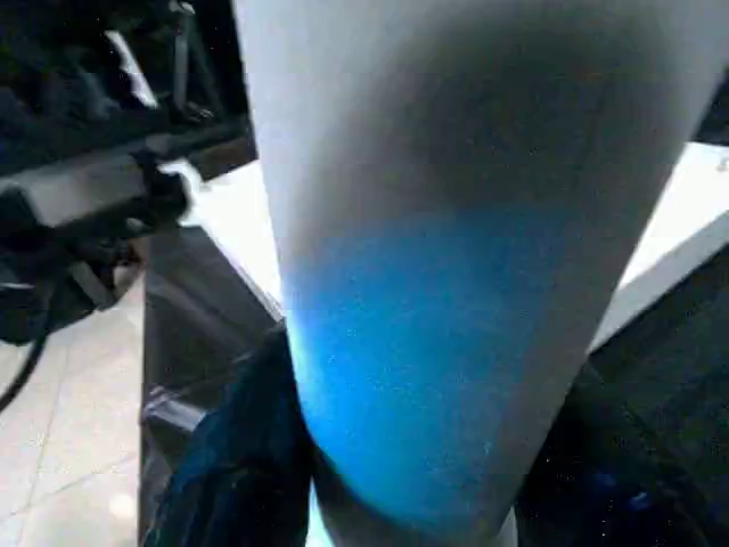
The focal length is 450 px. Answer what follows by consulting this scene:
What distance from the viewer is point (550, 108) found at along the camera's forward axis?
3.7cm

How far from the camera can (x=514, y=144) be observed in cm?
3.9

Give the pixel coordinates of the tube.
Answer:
(456, 285)
